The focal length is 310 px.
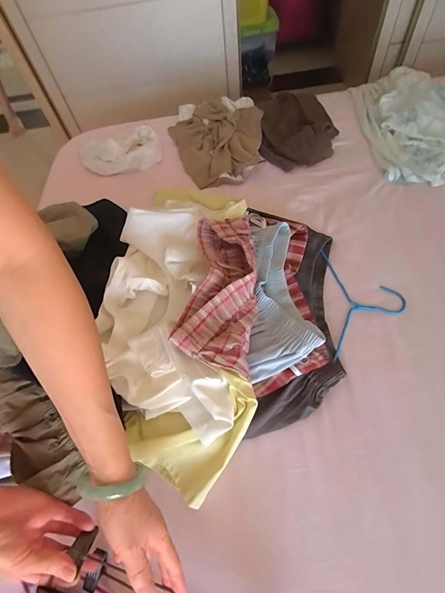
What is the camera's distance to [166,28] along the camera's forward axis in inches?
45.06

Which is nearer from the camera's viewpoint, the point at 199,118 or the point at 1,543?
the point at 1,543

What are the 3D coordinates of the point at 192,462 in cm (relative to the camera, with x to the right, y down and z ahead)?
(-4.3, 24.2, 45.2)

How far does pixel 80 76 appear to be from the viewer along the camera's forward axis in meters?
1.240

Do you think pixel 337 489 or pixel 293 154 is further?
pixel 293 154

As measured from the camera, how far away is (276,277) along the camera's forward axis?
56.5 centimetres

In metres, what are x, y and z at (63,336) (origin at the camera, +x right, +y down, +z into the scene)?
(-0.136, 0.034, 0.265)

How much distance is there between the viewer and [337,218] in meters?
0.687

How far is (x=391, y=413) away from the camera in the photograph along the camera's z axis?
1.603 ft

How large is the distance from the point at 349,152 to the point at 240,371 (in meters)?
0.701

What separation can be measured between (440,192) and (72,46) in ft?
4.402

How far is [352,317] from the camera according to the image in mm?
574

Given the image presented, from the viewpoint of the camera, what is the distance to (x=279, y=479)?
447 millimetres

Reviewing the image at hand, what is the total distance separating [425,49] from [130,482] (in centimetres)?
186.7

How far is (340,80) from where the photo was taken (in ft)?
5.749

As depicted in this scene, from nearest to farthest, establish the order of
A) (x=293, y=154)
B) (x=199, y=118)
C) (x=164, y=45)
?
(x=293, y=154), (x=199, y=118), (x=164, y=45)

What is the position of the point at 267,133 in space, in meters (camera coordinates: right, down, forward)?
(0.124, -0.457, 0.867)

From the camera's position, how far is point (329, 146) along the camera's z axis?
0.803 metres

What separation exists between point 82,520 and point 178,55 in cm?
148.5

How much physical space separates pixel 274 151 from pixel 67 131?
1.022 m

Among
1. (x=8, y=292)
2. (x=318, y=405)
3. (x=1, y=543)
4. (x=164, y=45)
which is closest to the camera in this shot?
(x=8, y=292)

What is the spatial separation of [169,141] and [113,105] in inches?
26.00

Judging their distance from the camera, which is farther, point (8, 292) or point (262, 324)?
point (262, 324)
